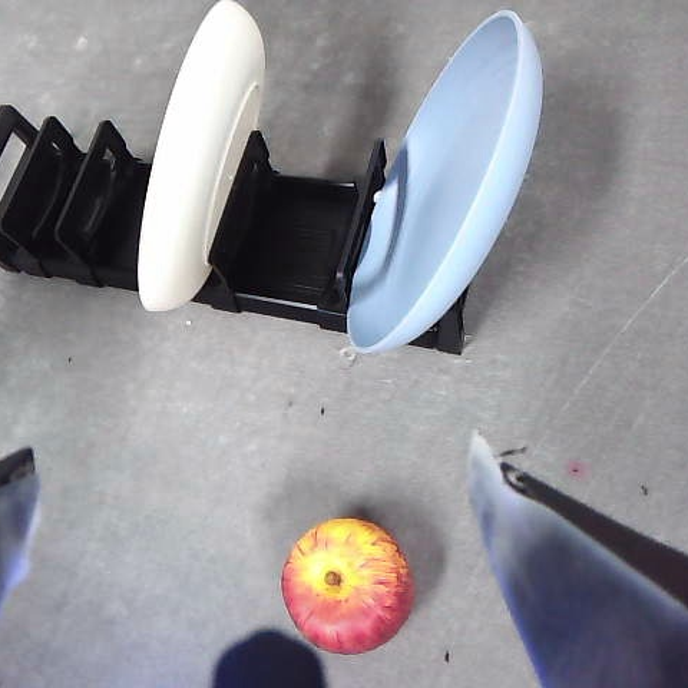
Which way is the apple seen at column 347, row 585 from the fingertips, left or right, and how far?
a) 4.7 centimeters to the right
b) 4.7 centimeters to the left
a)
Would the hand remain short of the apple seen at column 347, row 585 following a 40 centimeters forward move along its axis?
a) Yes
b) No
b)
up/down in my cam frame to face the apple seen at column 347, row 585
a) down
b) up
a)
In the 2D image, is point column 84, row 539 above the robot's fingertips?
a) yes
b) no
b)
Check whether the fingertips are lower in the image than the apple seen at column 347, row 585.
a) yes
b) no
b)
